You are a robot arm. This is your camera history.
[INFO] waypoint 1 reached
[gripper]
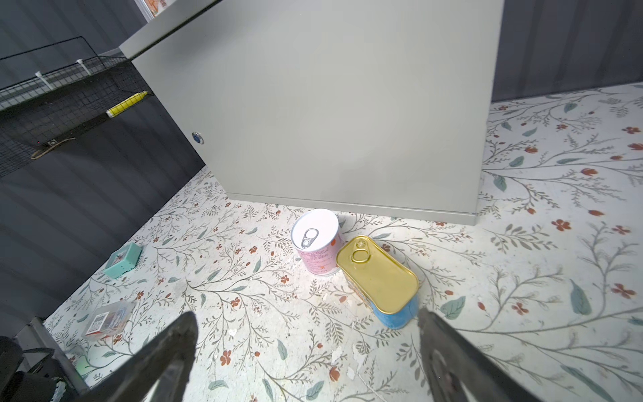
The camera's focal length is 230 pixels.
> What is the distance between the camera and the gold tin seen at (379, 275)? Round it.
Somewhere near 26 cm.
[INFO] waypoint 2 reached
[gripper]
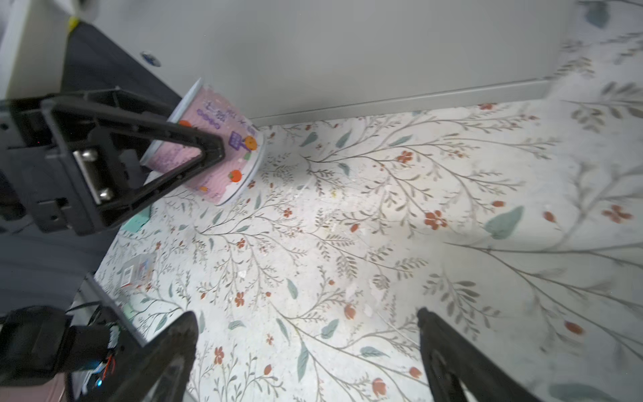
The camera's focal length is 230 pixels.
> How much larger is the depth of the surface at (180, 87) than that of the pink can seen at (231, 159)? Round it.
by 25 cm
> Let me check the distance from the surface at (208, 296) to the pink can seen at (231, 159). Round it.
approx 25 cm
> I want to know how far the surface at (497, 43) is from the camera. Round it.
Somewhere near 18 cm.
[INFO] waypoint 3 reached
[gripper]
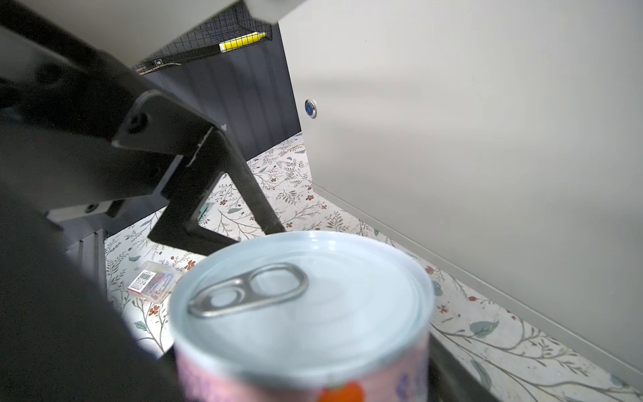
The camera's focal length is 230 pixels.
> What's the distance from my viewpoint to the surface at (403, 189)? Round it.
About 29 cm from the camera.
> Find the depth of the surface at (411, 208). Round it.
Looks like 29 cm.
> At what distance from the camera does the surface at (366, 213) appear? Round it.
37 cm or so.
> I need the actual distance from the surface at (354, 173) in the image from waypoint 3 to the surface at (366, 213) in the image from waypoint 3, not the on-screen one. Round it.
That's roughly 7 cm.
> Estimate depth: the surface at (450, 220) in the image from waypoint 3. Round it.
Somewhere near 25 cm.
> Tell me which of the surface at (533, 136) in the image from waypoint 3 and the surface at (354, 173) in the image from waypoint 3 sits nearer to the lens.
It looks like the surface at (533, 136) in the image from waypoint 3 is nearer.
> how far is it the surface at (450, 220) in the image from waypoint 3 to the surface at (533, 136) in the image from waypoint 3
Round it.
approx 11 cm
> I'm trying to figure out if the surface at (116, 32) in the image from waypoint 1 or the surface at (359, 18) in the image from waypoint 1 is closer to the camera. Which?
The surface at (359, 18) in the image from waypoint 1.
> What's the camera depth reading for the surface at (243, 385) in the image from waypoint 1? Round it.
It's about 28 cm away.
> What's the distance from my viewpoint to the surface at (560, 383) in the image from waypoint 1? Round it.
Roughly 19 cm from the viewpoint.
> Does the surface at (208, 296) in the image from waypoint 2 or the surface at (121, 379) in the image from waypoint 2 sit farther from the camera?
The surface at (208, 296) in the image from waypoint 2, it's more distant.
